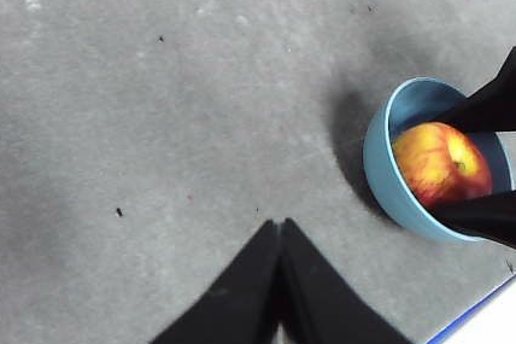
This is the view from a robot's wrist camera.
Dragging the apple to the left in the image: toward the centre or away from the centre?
toward the centre
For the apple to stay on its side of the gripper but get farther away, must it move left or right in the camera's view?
right
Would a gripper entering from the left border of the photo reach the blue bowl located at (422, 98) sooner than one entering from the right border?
no
